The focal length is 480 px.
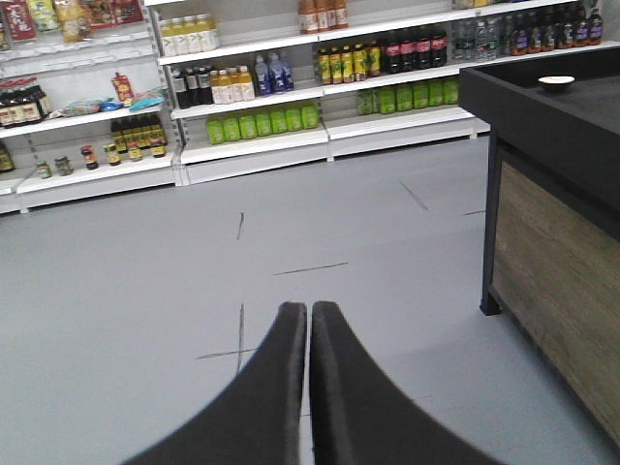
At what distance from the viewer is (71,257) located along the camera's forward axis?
2.29 metres

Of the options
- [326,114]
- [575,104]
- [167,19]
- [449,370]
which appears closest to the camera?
[575,104]

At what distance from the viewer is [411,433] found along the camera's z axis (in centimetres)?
6.6

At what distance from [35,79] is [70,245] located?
1.26m

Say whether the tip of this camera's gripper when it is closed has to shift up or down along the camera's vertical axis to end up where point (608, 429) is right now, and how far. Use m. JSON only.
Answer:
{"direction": "down", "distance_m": 0.393}

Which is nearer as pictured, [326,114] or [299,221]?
[299,221]

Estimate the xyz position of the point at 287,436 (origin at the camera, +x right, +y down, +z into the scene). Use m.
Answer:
(-0.003, 0.029, 0.064)

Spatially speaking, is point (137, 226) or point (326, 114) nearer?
point (137, 226)

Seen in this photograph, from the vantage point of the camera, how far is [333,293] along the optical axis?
1742 mm

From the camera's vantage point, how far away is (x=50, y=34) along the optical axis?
2878mm

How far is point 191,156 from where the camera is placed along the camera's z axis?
2.96m

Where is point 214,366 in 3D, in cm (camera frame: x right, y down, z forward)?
(-28.3, 45.8, 148.6)

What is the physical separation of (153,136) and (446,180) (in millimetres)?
1825

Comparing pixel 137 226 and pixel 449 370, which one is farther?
pixel 137 226

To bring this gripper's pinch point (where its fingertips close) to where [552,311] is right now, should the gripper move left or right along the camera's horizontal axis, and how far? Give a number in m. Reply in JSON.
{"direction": "right", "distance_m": 0.570}

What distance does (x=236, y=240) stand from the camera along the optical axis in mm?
2214

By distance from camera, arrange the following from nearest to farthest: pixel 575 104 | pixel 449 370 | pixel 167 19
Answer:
pixel 575 104 → pixel 449 370 → pixel 167 19

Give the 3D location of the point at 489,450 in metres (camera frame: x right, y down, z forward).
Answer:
(0.422, 0.536, 1.113)

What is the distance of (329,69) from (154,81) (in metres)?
1.14

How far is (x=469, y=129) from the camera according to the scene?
9.928 feet

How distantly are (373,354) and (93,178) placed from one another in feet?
7.06

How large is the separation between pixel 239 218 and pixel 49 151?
1616 millimetres

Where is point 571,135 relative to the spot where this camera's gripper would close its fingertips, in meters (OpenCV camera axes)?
(0.456, -0.174, 0.712)

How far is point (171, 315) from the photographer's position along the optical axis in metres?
1.75

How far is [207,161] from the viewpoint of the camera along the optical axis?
2.94 metres

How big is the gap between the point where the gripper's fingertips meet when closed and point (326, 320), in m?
0.02

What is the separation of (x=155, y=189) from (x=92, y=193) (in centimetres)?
36.6
